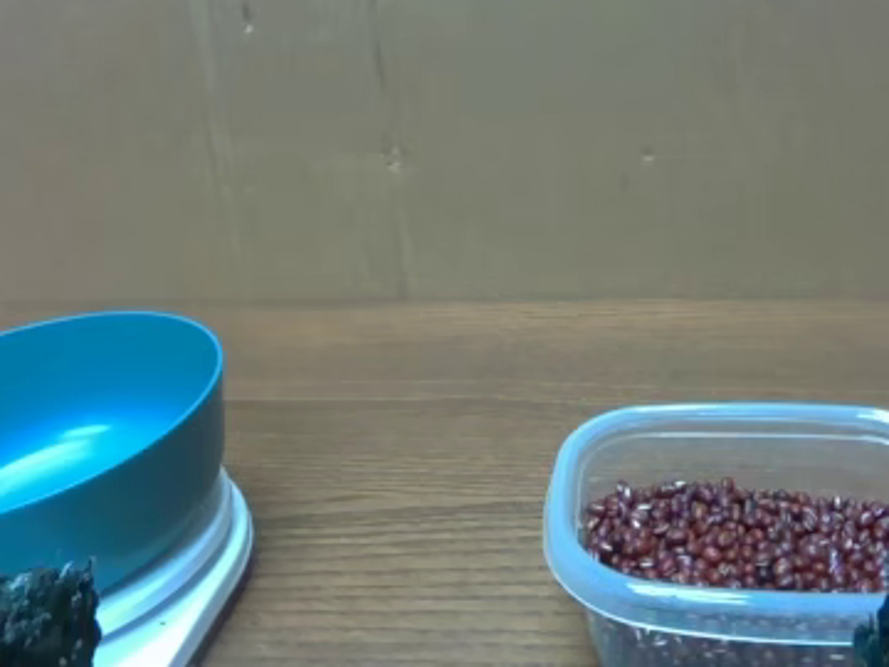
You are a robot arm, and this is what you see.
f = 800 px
> Which vertical rule-of-thirds line is the white scale @ (x=161, y=608) farther from: right or left?
Right
> Swinging the camera right or left would put the white scale @ (x=161, y=608) farther from the centre of view. Which is it?
Right
